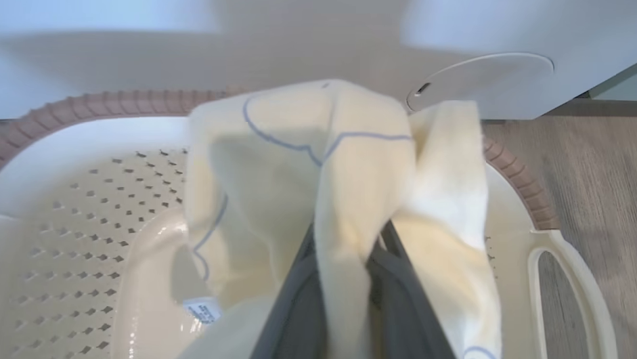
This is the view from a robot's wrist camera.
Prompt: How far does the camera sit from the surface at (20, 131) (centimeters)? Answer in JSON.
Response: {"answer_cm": 15.9}

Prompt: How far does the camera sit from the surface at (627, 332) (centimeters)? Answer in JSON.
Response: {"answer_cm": 34.7}

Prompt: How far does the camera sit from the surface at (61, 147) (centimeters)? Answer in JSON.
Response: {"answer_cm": 17.6}

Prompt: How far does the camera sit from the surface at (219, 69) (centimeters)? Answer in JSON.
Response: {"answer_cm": 20.7}

